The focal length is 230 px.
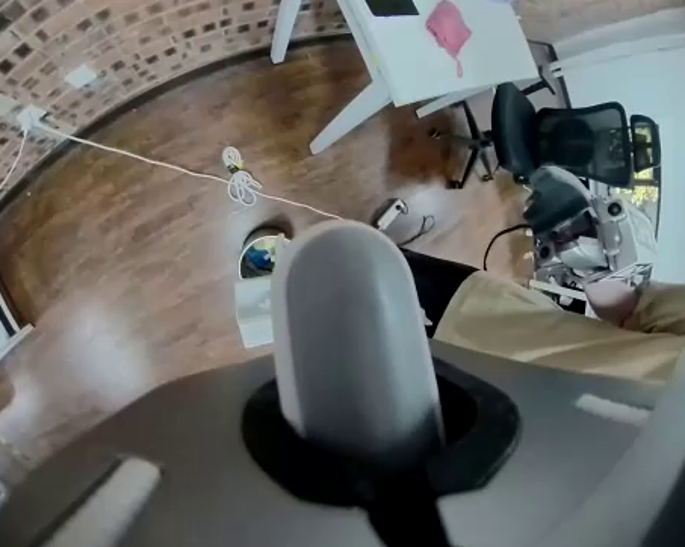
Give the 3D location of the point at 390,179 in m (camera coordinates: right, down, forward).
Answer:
(0.271, -0.534, 1.199)

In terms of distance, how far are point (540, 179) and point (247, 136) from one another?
109.2 centimetres

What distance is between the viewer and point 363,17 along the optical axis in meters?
0.273

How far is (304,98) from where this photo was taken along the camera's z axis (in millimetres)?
904

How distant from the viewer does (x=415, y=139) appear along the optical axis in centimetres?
117.3

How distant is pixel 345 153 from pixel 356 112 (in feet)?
1.867

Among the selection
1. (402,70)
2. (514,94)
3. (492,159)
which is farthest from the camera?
(492,159)

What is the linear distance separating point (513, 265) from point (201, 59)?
9.188 feet

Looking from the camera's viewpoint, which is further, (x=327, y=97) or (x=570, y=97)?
(x=570, y=97)

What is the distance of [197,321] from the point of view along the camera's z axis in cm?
106.1

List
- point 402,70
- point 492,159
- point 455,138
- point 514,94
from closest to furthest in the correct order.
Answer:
point 402,70, point 514,94, point 455,138, point 492,159

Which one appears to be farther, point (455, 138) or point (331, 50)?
point (455, 138)

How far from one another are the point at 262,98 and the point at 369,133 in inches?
22.94

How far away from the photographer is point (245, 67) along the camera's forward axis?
2.497ft

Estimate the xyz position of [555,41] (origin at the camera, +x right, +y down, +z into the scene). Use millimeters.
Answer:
(2872, -3008, 1231)

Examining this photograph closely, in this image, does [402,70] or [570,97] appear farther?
[570,97]

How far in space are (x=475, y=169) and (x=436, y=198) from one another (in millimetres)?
475

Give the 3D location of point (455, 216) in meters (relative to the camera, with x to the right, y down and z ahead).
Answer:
(0.800, -0.381, 1.452)

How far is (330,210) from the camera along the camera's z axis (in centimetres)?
113.8

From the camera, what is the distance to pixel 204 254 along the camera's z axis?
988 mm

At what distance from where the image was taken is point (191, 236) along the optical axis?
0.944 m

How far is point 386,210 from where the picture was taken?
124.5cm

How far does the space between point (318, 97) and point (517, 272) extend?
2428 mm
